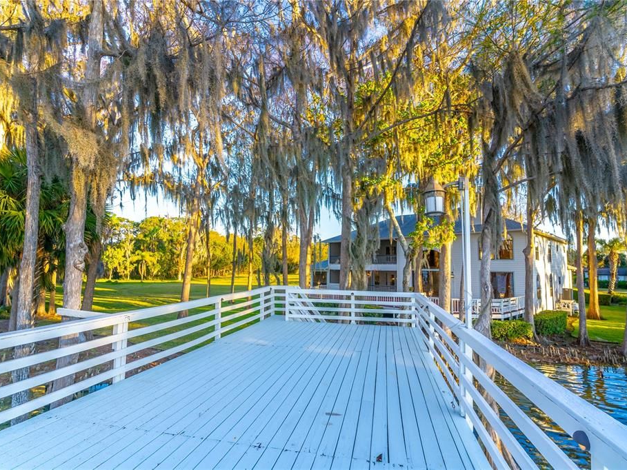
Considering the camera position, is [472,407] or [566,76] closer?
[472,407]

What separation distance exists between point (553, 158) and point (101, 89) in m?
5.91

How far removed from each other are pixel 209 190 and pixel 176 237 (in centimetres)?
1220

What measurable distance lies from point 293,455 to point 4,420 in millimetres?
1802

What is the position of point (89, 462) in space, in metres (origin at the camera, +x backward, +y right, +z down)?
(-1.90, -1.25, 1.27)

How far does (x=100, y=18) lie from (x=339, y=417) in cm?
498

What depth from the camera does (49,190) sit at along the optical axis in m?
6.09

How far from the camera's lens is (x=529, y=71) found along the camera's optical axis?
5008mm

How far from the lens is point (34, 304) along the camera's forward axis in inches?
382

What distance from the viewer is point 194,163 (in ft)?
34.1

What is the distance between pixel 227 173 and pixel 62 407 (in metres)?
3.24

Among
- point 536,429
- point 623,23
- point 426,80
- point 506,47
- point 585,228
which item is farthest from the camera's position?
point 585,228

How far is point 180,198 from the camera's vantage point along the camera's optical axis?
36.3ft

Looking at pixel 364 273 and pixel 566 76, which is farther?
pixel 364 273

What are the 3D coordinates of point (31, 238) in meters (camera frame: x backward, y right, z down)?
(-4.48, -3.72, 0.05)

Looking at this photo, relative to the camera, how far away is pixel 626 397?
22.7ft

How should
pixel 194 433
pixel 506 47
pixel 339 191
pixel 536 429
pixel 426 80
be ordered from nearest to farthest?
pixel 536 429
pixel 194 433
pixel 506 47
pixel 426 80
pixel 339 191

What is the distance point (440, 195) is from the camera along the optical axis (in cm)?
412

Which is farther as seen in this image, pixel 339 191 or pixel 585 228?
pixel 585 228

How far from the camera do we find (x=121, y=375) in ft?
10.6

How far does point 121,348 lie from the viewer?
3.19m

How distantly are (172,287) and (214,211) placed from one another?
59.3 feet

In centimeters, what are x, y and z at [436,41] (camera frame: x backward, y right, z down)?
(-655, 233, -368)
